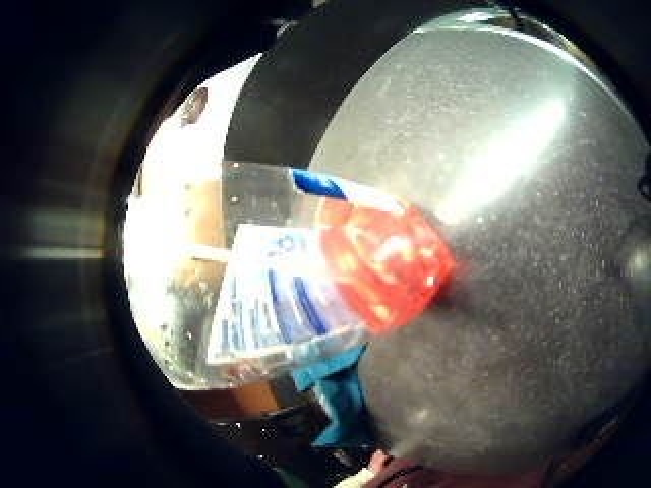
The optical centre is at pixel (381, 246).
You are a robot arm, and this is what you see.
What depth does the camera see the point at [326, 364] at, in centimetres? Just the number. 19
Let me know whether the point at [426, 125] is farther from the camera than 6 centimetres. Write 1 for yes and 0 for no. 1
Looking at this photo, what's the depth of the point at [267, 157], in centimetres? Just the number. 26
